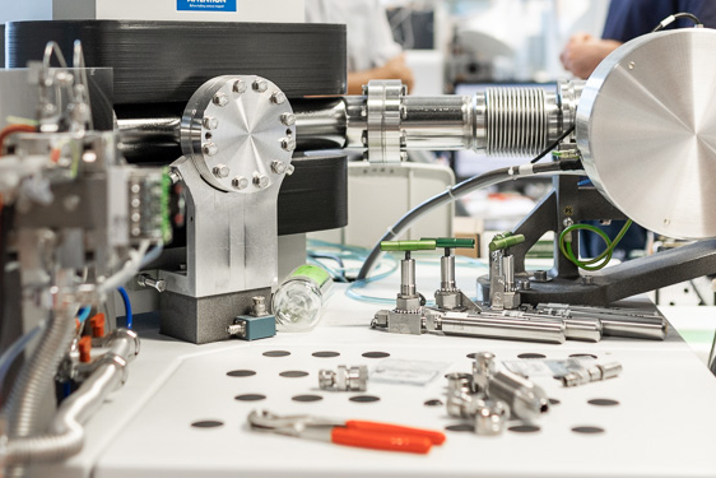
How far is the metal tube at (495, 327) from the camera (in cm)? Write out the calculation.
Edge pixels: (439, 324), (565, 331)
Actual size ≈ 12.0 cm
Size in pixels = √((565 - 439)² + (331 - 324)²) = 126 px
Focal length ≈ 1050 px
Distance = focal length · actual size / size in pixels = 1050 · 12.0 / 126 = 100.0 cm
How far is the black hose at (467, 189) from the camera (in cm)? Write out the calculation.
Edge pixels: (359, 270), (581, 163)
Actual size ≈ 27.7 cm
Size in pixels = √((581 - 359)² + (270 - 163)²) = 246 px
Distance = focal length · actual size / size in pixels = 1050 · 27.7 / 246 = 118.2 cm
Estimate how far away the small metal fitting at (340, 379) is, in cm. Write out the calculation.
Edge pixels: (318, 378), (368, 378)
Actual size ≈ 4.1 cm
Size in pixels = 368 - 318 = 50 px
Distance = focal length · actual size / size in pixels = 1050 · 4.1 / 50 = 86.1 cm
